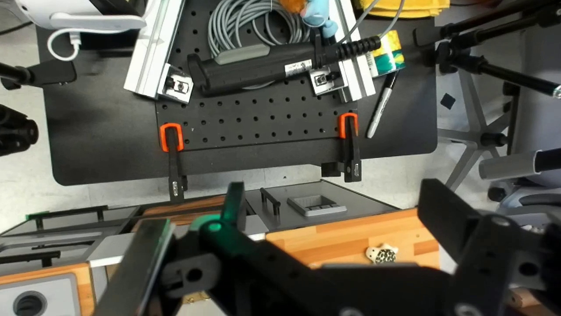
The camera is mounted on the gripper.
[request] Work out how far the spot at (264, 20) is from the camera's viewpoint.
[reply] 19.3 inches
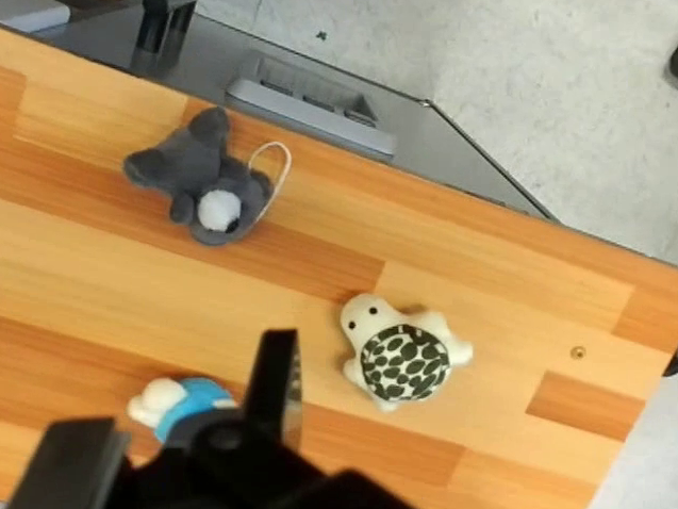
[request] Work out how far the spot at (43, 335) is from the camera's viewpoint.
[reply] 15.8 inches
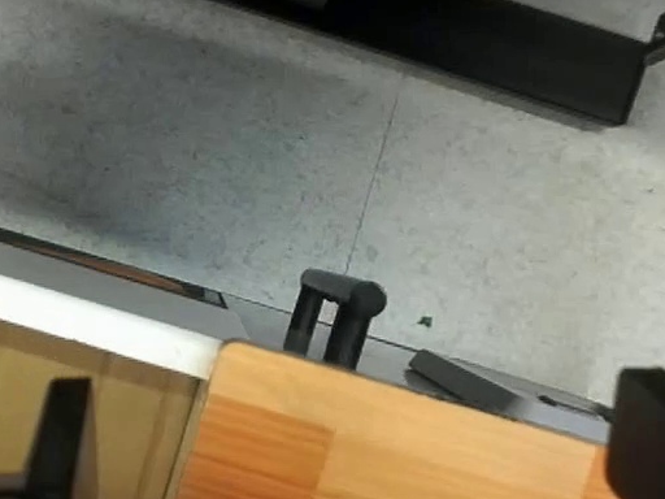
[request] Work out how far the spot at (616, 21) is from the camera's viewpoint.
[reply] 35.6 inches
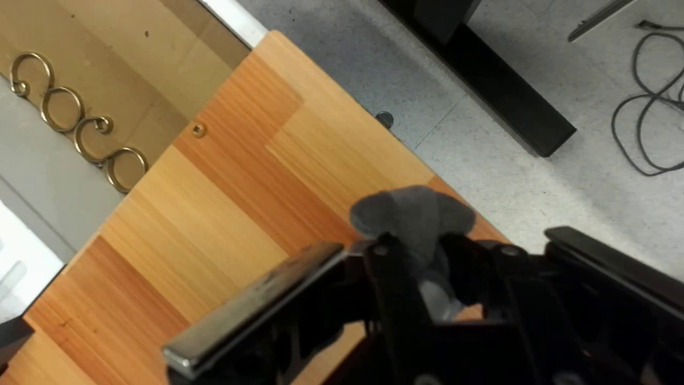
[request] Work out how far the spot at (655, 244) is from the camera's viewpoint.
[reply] 30.1 inches
